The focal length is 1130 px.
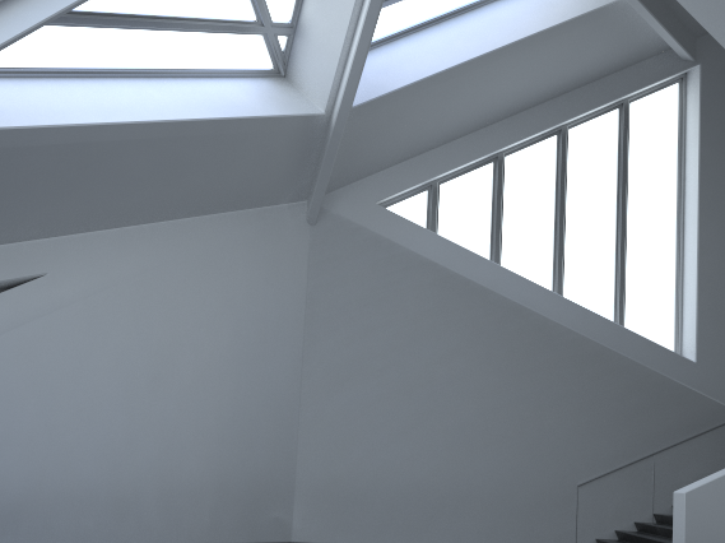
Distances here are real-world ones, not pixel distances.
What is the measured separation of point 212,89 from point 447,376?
22.7 ft

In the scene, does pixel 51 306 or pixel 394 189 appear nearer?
pixel 51 306

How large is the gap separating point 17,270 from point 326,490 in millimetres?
7332

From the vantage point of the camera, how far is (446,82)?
19.7 m

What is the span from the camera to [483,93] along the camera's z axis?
67.3ft

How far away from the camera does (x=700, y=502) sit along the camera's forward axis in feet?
46.2

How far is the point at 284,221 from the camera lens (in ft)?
64.2

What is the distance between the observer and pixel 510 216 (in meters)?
21.9

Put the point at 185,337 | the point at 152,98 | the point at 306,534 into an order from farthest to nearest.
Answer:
1. the point at 306,534
2. the point at 185,337
3. the point at 152,98

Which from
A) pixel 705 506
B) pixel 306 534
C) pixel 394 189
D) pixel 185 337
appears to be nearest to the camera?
pixel 705 506

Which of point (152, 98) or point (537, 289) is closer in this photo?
point (152, 98)

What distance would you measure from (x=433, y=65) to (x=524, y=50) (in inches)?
70.7

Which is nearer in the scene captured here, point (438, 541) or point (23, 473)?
point (23, 473)

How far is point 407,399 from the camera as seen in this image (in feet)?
66.2

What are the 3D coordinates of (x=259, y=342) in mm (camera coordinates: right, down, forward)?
(-1724, 1181, 18759)

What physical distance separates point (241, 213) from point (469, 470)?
6.21 m

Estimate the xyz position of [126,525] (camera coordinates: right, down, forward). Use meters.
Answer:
(-3.38, 3.65, 15.88)

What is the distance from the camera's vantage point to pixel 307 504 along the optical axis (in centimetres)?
1941

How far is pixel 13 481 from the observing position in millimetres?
14194

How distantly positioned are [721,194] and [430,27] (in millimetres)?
6895

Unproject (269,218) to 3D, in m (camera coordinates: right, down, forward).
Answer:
(-1.58, -0.90, 19.19)

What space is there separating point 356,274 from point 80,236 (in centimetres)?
600

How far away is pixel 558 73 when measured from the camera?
838 inches
